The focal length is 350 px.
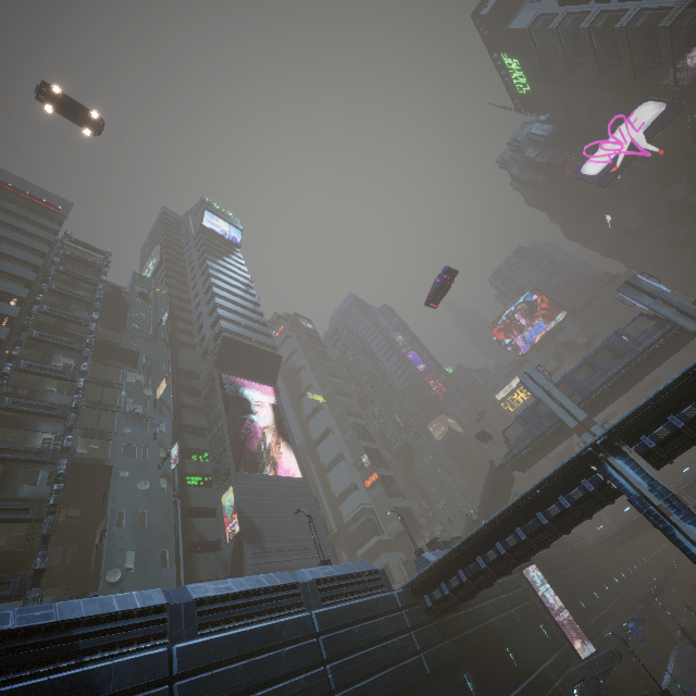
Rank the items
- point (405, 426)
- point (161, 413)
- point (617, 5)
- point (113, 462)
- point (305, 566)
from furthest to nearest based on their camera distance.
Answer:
point (405, 426) > point (617, 5) > point (161, 413) > point (305, 566) > point (113, 462)

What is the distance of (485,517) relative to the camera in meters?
41.9

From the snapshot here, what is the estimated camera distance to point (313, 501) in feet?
120

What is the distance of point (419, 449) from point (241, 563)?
52.7 metres

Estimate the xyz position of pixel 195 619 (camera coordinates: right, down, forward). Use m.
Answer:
(-5.55, 9.86, 12.64)

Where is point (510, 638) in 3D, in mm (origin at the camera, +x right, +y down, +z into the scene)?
(10723, 19187, 22953)

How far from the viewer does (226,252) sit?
67938 millimetres

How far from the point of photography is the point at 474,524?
42.2 metres

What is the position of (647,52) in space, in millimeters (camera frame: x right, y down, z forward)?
(42051, -41441, 48844)

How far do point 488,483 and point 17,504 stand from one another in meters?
43.7

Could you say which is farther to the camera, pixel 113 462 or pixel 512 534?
pixel 113 462

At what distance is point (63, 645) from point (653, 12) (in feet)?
263

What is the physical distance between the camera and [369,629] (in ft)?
53.9

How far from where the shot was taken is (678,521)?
29.8 metres

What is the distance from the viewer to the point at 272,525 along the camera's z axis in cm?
3103

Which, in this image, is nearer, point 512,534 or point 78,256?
point 512,534

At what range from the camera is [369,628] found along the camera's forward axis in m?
16.5

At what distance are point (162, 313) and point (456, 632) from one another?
152 ft

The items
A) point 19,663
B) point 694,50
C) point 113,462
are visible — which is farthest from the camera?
point 694,50

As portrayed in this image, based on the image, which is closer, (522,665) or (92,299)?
(522,665)

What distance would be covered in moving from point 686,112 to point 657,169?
16.5 metres

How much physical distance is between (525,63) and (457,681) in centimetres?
9212

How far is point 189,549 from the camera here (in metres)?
28.3
